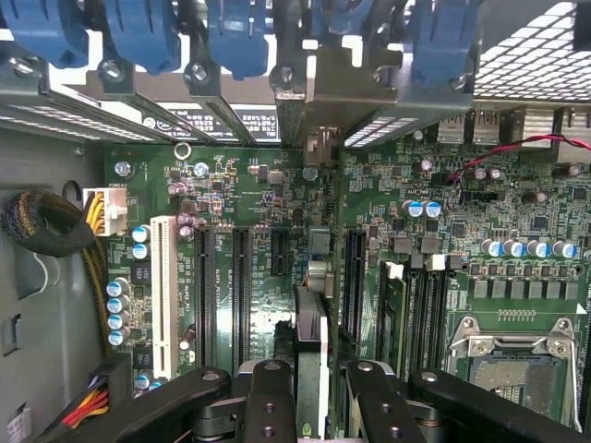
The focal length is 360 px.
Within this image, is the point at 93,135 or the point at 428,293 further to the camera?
the point at 428,293

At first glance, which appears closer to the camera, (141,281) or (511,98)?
(511,98)

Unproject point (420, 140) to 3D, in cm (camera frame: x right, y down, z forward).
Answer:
(6.7, -4.5, 19.3)

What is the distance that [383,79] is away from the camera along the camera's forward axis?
0.278ft

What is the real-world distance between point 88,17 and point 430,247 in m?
0.177

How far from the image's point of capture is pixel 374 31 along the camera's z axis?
8.2 cm

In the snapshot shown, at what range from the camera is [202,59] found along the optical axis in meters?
0.083

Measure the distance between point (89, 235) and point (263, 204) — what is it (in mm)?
84

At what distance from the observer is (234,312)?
7.96 inches

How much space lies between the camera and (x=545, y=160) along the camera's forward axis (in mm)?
181

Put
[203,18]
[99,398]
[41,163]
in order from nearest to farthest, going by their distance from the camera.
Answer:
1. [203,18]
2. [41,163]
3. [99,398]

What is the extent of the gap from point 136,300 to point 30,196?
82 millimetres

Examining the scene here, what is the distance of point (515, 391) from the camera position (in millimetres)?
210

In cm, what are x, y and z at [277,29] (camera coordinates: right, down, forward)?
(-0.4, -4.3, 8.0)

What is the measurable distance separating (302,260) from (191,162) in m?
0.080

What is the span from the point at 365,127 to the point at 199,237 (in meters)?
0.113

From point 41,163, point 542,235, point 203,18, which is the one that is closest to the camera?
point 203,18

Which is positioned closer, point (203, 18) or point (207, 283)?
point (203, 18)

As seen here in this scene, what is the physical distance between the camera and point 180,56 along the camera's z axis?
0.079 m

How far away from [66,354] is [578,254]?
0.909ft

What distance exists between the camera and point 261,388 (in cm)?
9.2

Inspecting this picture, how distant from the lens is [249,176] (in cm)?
19.5

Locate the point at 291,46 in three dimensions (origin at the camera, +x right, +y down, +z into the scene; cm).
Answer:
(-0.1, -4.1, 8.2)
